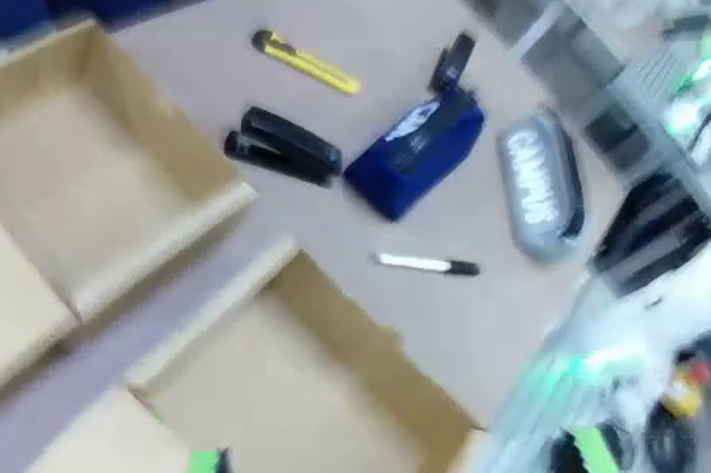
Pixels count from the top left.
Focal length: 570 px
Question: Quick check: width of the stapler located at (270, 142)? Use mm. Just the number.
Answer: 51

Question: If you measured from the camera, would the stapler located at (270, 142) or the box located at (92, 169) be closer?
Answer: box

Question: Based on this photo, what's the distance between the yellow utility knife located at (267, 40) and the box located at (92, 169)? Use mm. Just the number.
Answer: 288

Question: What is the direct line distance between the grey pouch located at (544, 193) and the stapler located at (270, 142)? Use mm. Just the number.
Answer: 398

